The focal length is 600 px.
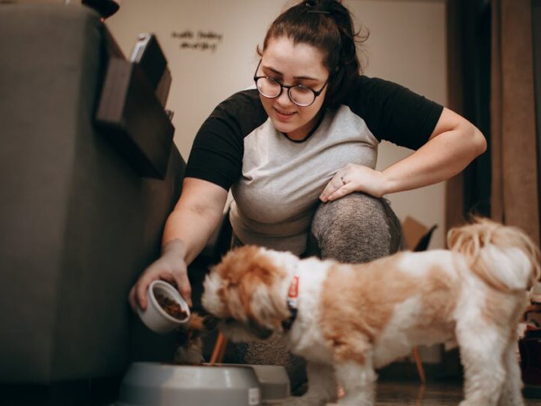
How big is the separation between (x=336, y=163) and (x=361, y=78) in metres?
0.29

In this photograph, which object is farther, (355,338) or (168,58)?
(168,58)

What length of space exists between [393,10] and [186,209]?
12.0ft

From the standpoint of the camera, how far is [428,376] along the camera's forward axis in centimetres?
387

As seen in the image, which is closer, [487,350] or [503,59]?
[487,350]

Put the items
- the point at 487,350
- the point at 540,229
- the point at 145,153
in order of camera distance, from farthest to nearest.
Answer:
the point at 540,229 → the point at 145,153 → the point at 487,350

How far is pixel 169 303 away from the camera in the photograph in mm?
1299

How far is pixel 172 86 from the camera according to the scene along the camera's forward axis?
14.4 ft

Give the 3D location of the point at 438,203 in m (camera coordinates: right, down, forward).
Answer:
(1.23, 0.01, 4.33)

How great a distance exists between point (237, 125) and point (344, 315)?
787 mm

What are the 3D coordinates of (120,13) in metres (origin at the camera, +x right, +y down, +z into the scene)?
(-1.12, -1.41, 4.55)

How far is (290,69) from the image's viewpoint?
1.47 m

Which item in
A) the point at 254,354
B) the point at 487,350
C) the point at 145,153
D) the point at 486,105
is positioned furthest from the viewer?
the point at 486,105

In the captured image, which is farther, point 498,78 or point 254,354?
point 498,78

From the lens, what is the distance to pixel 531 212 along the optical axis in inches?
117

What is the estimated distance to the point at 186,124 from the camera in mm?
4387

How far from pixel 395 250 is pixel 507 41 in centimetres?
206

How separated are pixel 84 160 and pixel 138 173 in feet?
0.86

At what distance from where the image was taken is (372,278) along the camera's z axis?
3.56 ft

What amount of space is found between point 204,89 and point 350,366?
11.8 feet

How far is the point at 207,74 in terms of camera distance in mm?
4460

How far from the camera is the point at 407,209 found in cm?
434

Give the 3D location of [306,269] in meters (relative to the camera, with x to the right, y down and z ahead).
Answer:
(0.07, 0.13, 1.14)
